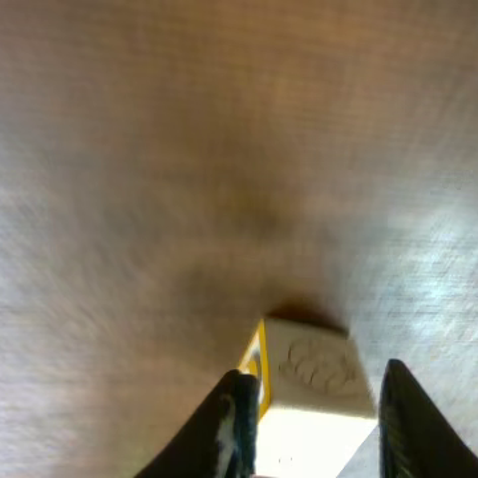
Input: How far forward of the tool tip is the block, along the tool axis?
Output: approximately 2.0 centimetres
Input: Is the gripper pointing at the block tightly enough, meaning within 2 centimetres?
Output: yes
